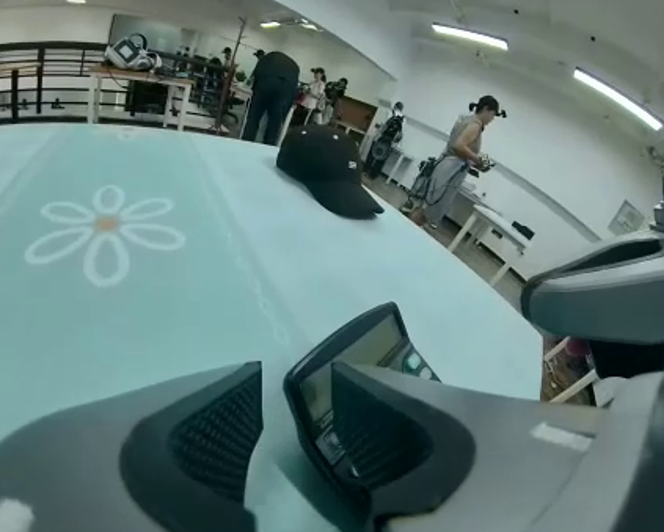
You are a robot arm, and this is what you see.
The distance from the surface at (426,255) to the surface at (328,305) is 11 inches.
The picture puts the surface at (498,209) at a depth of 155 inches.
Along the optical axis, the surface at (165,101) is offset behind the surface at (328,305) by 83 inches.
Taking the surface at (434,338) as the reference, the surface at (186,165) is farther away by 2 inches.
